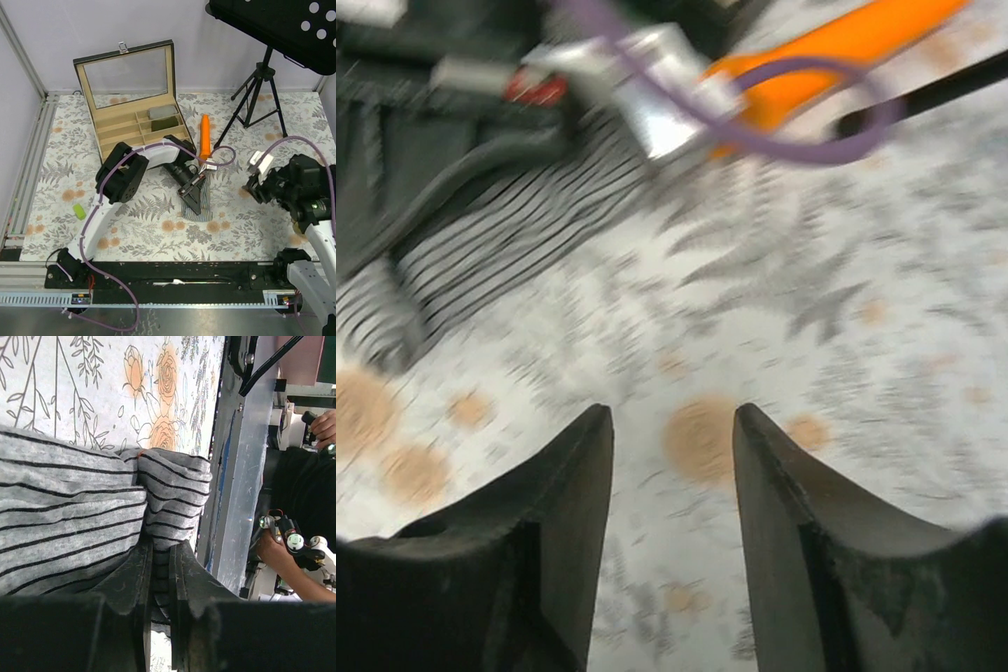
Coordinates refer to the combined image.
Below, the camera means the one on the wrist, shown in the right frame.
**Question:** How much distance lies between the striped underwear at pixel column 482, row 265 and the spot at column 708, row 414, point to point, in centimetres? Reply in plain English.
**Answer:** The striped underwear at pixel column 482, row 265 and the spot at column 708, row 414 are 13.9 cm apart.

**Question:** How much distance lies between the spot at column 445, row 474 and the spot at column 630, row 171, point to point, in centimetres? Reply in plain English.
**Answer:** The spot at column 445, row 474 and the spot at column 630, row 171 are 18.4 cm apart.

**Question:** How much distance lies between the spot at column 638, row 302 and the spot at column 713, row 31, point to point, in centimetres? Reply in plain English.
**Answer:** The spot at column 638, row 302 and the spot at column 713, row 31 are 15.6 cm apart.

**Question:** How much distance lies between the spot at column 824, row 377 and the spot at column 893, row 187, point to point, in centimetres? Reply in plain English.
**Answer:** The spot at column 824, row 377 and the spot at column 893, row 187 are 12.9 cm apart.

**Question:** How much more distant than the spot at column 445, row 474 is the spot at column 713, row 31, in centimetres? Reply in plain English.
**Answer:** The spot at column 713, row 31 is farther from the camera than the spot at column 445, row 474 by 5.0 cm.

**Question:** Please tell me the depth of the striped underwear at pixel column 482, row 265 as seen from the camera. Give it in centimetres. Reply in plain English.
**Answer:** The striped underwear at pixel column 482, row 265 appears at a camera distance of 30.9 cm.

